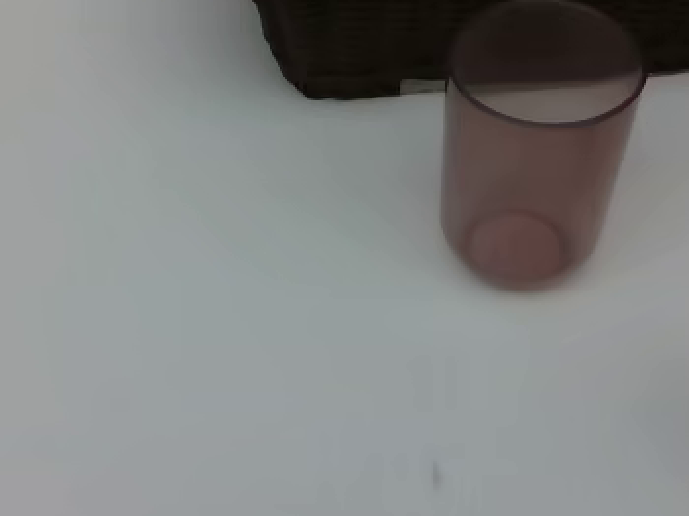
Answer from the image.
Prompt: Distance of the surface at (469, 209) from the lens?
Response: roughly 45.9 cm

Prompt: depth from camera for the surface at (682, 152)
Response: roughly 53.5 cm

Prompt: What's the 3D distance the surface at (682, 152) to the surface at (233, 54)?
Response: roughly 21.5 cm

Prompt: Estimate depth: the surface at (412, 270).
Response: roughly 49.2 cm

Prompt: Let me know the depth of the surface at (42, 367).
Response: roughly 46.1 cm

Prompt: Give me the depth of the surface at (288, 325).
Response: roughly 47.3 cm

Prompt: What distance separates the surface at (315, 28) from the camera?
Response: roughly 51.2 cm

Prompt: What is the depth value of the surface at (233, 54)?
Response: roughly 58.1 cm

